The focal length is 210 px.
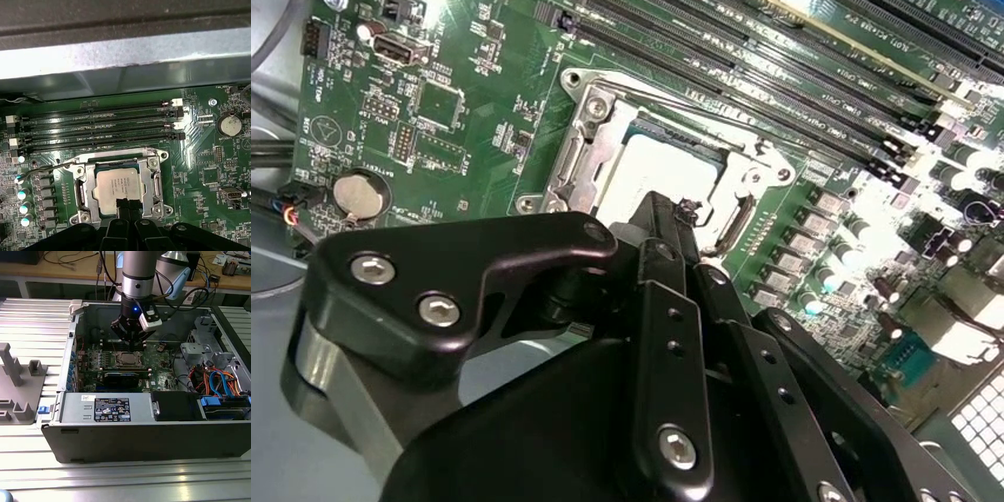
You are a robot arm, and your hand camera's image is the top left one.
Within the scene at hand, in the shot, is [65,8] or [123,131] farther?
[123,131]

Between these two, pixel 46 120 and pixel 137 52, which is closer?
pixel 137 52

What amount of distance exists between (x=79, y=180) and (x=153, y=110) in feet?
0.320

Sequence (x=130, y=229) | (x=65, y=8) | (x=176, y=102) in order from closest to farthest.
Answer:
(x=65, y=8), (x=130, y=229), (x=176, y=102)

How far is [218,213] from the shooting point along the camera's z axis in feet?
0.689

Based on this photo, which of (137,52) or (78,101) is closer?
(137,52)

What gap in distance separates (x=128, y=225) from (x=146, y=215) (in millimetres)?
92

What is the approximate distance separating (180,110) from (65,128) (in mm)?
109

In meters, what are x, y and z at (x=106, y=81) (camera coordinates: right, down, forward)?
(-0.012, -0.027, 0.128)

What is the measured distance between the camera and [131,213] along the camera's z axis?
132 mm

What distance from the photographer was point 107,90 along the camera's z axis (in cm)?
16.7

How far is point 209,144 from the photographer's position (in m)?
0.206

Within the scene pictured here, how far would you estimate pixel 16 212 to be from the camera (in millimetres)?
197

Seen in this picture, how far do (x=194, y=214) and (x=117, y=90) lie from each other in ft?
0.476

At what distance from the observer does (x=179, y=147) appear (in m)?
0.205

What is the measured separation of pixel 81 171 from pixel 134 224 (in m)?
0.091

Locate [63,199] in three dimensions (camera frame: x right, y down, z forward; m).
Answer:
(-0.061, 0.072, 0.199)

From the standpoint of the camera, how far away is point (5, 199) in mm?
195

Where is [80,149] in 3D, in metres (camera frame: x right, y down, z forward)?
(-0.043, 0.023, 0.197)

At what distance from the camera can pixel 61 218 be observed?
20.0cm

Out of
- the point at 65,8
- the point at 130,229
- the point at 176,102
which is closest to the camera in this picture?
the point at 65,8

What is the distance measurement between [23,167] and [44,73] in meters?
0.174

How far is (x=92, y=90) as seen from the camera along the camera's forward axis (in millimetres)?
170
